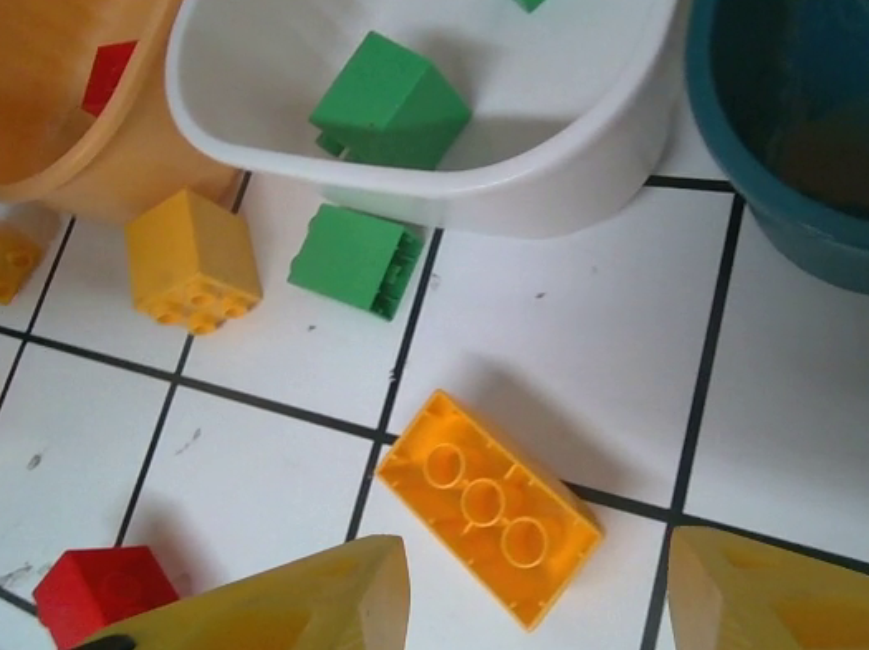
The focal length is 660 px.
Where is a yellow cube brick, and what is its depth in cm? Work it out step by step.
Position in the image: (191, 262)
Edges: (175, 196), (206, 333)
Size in the image = √((206 - 175)² + (333 - 196)²) = 140 px
Actual size ≈ 5.2 cm
Distance from the camera = focal length × actual size / size in the image = 660 × 5.2 / 140 = 24.5 cm
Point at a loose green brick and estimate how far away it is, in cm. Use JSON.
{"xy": [356, 258], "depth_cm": 22.3}
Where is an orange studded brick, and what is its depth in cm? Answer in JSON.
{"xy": [489, 505], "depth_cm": 18.1}
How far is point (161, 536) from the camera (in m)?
0.241
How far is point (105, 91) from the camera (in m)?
0.278
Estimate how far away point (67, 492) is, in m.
0.264
